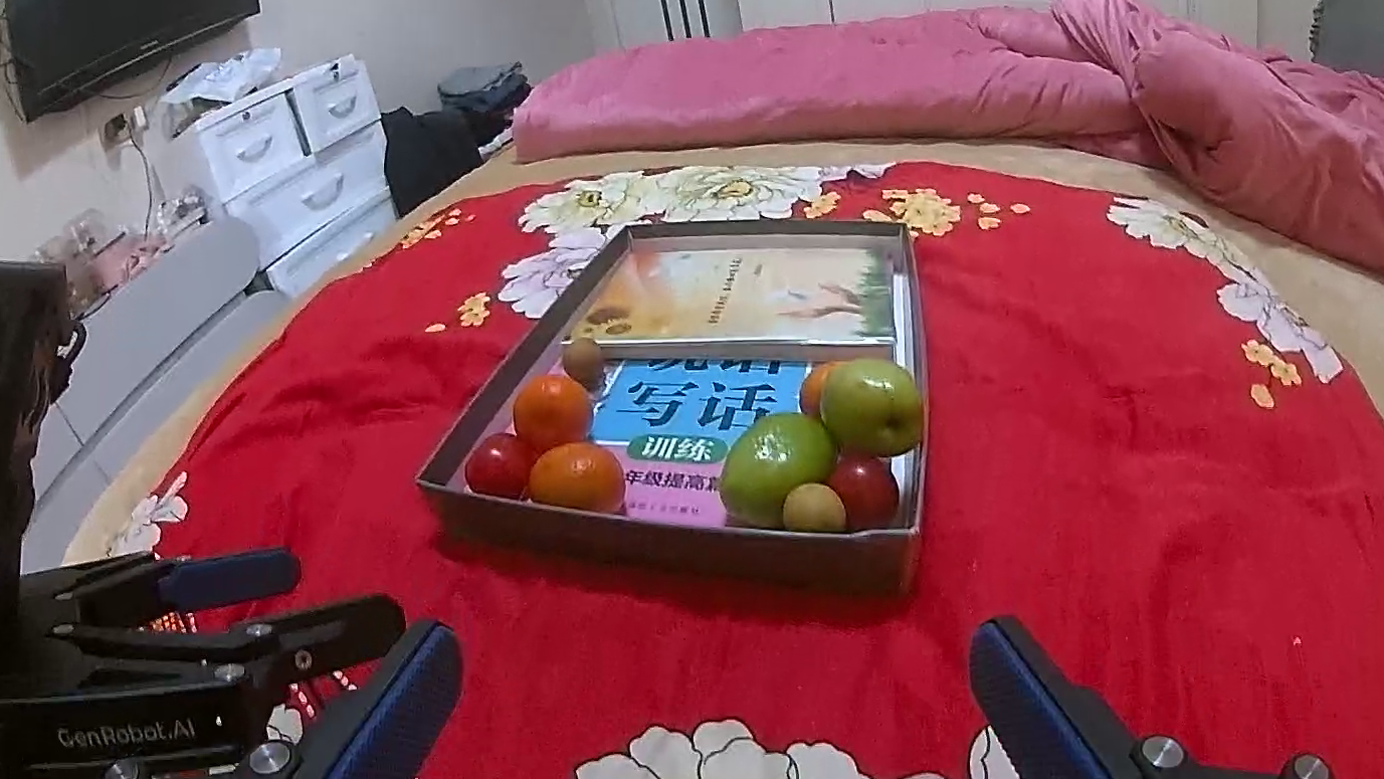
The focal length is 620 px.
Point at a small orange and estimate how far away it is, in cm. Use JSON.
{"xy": [584, 477], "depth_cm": 25.3}
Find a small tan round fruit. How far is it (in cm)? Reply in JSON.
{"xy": [813, 510], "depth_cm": 22.2}
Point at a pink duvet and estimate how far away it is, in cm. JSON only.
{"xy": [1176, 106], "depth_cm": 44.6}
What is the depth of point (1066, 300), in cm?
34.8
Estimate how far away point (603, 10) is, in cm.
282.2
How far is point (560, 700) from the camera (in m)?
0.214
